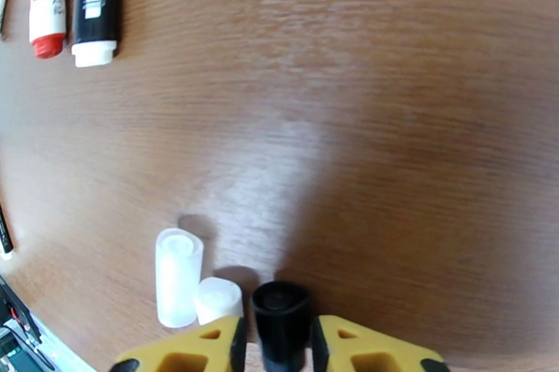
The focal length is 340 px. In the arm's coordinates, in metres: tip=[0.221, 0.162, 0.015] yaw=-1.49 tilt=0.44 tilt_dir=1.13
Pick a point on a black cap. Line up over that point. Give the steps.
Black cap: at (280, 304)
Going straight down, the gripper lands at: (294, 323)
Gap right in the picture ≈ -0.003 m
Gap up in the picture ≈ 0.008 m
Picture right, in the arm's axes = (cos(yaw), sin(yaw)) = (cos(-1.49), sin(-1.49)) = (0.081, -0.997)
Picture up, in the arm's axes = (-sin(yaw), cos(yaw)) = (0.997, 0.081)
Move = gap right · picture right + gap up · picture up = -0.003 · (0.081, -0.997) + 0.008 · (0.997, 0.081) = (0.008, 0.004) m
Target = tip + move = (0.221, 0.162) + (0.008, 0.004) = (0.229, 0.166) m
Length of the move = √(0.008² + 0.004²) = 0.009 m
Already lined up (within 0.02 m)? 0.009 < 0.02, so yes
